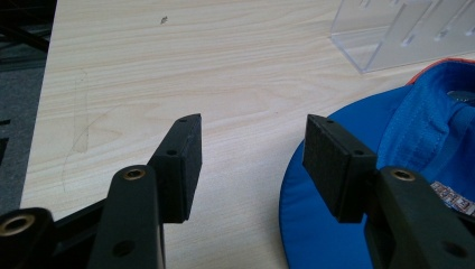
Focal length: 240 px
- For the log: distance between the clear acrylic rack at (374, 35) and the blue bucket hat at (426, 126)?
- 165 mm
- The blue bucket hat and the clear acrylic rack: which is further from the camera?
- the clear acrylic rack
